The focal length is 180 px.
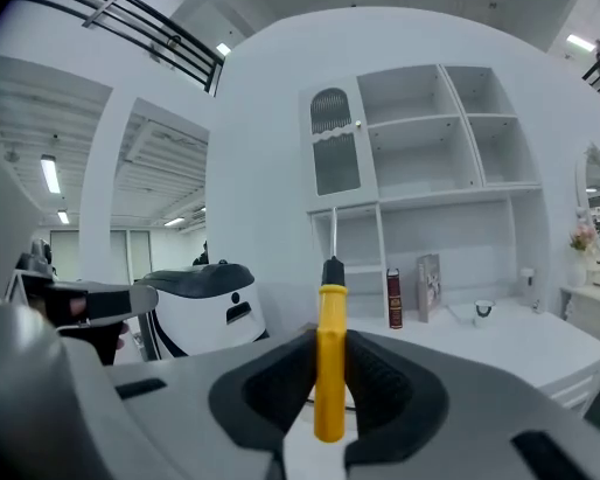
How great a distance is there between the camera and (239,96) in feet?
4.705

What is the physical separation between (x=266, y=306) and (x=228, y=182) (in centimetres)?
102.7

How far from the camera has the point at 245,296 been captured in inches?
35.37

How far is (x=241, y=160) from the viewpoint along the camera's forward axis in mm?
1352

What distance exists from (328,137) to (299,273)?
2.517 ft

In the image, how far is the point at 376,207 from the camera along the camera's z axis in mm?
618

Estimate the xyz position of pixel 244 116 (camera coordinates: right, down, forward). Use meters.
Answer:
(-0.514, -1.070, 1.368)

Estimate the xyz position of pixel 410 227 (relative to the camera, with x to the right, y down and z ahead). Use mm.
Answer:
(540, -67, 763)

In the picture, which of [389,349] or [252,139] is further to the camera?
[252,139]

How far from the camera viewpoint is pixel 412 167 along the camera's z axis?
29.10 inches

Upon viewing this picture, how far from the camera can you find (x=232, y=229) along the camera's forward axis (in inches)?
54.27

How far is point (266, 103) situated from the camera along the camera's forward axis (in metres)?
1.246

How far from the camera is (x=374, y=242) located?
0.842 metres

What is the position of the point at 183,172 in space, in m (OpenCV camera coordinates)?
(-2.092, -1.186, 2.851)

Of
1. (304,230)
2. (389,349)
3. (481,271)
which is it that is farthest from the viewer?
(304,230)

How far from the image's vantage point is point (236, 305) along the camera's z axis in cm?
82.4

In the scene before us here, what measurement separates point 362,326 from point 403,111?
3.722ft

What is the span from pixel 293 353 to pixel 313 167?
29.55 inches

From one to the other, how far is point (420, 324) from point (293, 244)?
809 millimetres

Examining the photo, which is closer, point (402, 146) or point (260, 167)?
point (402, 146)

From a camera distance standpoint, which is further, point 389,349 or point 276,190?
point 276,190

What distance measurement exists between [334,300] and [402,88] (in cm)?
110.7

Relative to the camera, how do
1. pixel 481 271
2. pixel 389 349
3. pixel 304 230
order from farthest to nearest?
pixel 304 230, pixel 481 271, pixel 389 349
